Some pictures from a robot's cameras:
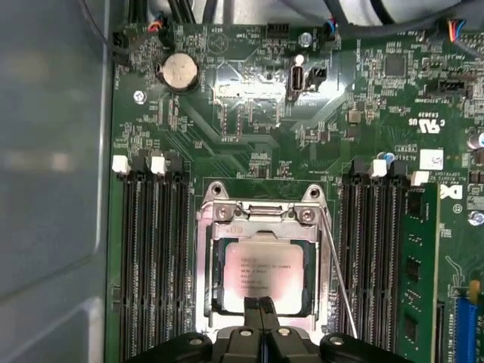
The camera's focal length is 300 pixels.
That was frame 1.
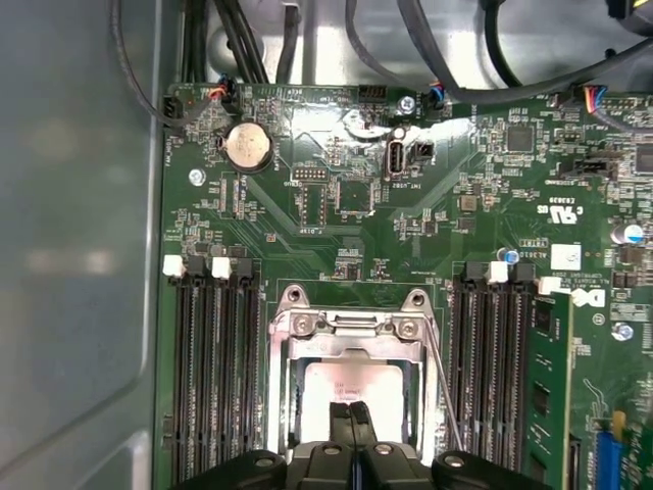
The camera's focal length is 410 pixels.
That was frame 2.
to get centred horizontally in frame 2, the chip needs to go left.
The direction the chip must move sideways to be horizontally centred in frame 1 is left.
